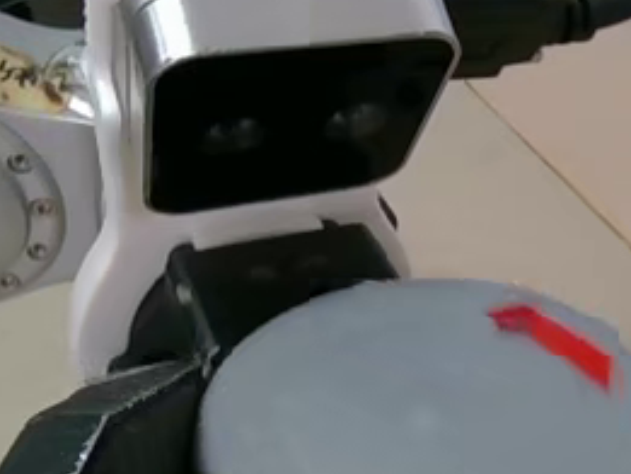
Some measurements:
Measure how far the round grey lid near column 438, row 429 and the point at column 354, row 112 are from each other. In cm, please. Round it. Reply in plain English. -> Close to 6 cm.
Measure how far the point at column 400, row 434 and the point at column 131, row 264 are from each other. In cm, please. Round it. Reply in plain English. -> Close to 8 cm.
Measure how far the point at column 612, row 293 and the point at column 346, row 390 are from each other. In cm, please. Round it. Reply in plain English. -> Close to 38 cm.
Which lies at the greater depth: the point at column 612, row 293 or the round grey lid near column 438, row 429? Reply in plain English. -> The more distant is the point at column 612, row 293.
